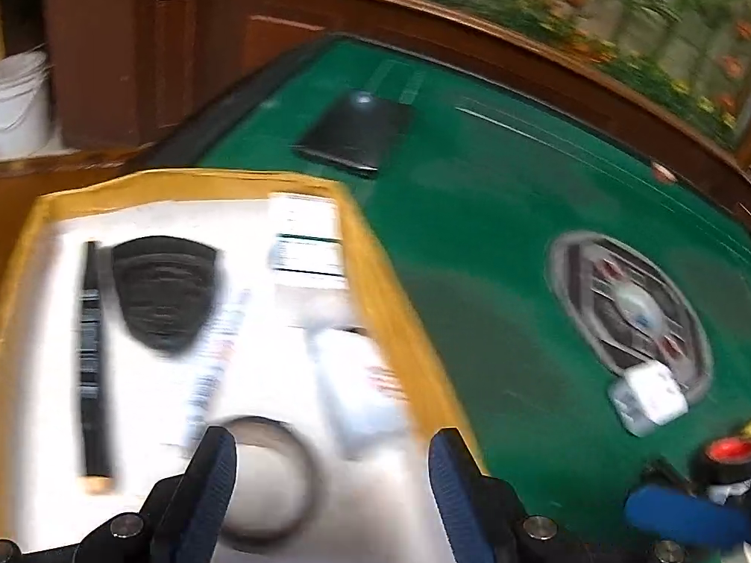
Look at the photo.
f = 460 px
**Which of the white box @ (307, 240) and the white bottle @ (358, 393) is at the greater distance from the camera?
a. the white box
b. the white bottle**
a. the white box

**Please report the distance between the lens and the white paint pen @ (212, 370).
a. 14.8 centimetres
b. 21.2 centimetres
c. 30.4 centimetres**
b. 21.2 centimetres

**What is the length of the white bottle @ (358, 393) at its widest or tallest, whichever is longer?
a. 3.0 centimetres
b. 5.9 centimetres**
b. 5.9 centimetres

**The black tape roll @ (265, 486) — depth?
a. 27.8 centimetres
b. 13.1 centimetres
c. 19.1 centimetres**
c. 19.1 centimetres

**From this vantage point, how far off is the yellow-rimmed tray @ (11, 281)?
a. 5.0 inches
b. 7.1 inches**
b. 7.1 inches

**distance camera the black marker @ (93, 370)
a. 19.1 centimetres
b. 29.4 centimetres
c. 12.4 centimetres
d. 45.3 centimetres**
a. 19.1 centimetres

